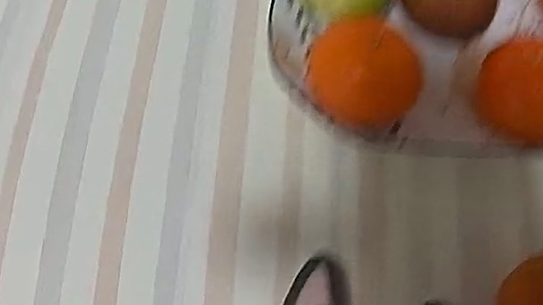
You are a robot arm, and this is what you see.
Operator: Is the orange at pixel (364,71) under 2.5 cm across?
Robot: no
Operator: Must the orange at pixel (364,71) go left or right to be in the horizontal centre of the picture?
Robot: left
Operator: If someone slid the orange at pixel (364,71) over to the fruit plate at pixel (443,123), would it travel up or down in the frame?
Robot: down
